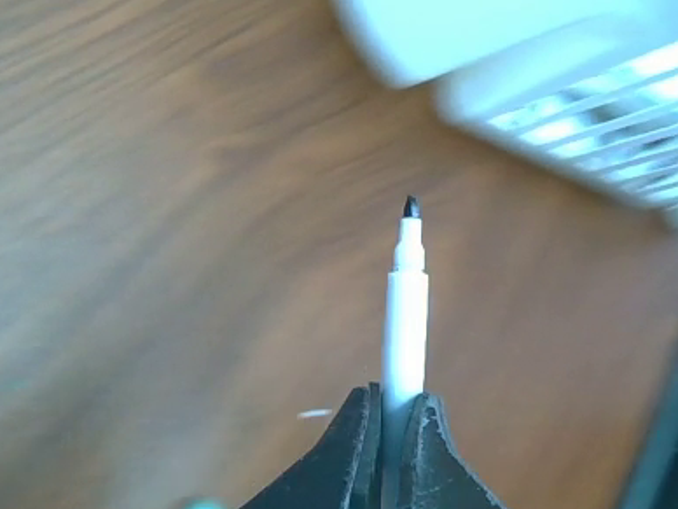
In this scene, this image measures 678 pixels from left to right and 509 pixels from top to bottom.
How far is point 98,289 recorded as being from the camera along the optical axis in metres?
0.214

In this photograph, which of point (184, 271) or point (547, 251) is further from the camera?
point (547, 251)

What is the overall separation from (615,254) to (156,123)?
0.276 metres

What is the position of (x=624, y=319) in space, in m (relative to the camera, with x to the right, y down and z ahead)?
(0.168, 0.038, 0.381)

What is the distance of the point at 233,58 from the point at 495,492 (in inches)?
8.42

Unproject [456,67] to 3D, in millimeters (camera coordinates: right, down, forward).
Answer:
(49, -77, 281)

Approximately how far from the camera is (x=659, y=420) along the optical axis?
377 millimetres

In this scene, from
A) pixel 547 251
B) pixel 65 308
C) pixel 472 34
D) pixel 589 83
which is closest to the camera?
pixel 65 308

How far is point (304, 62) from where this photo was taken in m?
0.285

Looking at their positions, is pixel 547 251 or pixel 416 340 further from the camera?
pixel 547 251

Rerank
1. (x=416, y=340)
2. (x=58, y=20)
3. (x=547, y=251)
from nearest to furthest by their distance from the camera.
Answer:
1. (x=416, y=340)
2. (x=58, y=20)
3. (x=547, y=251)

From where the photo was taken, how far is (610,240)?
1.283ft

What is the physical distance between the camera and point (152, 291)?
22.3 centimetres

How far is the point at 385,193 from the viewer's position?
293mm

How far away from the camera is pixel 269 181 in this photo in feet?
0.853

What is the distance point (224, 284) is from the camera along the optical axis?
23.8 cm

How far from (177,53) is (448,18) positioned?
9.9 centimetres

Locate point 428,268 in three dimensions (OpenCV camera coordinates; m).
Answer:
(0.040, 0.006, 0.296)

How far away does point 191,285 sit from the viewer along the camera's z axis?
0.758ft

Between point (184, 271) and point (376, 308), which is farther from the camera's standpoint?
point (376, 308)

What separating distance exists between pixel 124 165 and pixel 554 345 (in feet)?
0.722

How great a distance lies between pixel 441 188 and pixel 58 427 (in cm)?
18.8

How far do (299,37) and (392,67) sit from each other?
4.0cm
